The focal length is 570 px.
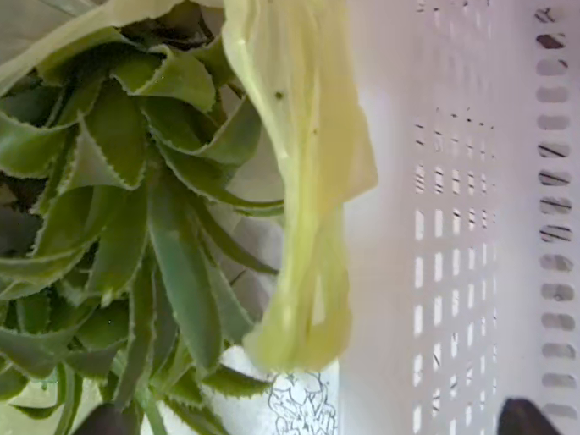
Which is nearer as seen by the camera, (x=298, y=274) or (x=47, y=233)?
(x=298, y=274)

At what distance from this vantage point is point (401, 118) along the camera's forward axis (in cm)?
13.1

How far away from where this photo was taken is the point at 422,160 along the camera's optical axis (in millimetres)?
142

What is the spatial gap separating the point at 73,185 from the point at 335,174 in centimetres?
7.7

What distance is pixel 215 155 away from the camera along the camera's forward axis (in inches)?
6.37

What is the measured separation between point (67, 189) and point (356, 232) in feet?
0.245

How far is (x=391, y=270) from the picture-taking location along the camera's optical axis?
0.129 metres

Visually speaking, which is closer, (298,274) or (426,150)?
(298,274)

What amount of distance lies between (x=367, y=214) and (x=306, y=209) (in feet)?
0.102

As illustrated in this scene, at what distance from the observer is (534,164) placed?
0.698 feet

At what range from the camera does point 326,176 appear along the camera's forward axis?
0.327ft

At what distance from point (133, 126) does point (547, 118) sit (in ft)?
0.496

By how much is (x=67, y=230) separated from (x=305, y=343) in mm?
88

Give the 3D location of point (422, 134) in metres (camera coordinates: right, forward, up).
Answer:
(0.034, 0.143, 0.020)

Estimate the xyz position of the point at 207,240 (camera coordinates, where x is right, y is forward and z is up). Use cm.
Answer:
(-2.4, 17.0, -0.5)

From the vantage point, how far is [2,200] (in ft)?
0.644

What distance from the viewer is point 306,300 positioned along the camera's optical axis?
0.102 m

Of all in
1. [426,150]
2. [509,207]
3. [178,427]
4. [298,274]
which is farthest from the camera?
[178,427]

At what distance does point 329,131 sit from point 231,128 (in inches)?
2.36

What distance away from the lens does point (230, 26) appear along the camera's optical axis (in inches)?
3.99

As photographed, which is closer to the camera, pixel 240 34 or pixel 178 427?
pixel 240 34

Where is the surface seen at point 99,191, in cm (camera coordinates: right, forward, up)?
(-5.2, 16.1, 0.8)

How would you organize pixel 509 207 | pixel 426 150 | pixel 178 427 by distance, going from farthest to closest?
pixel 178 427 → pixel 509 207 → pixel 426 150
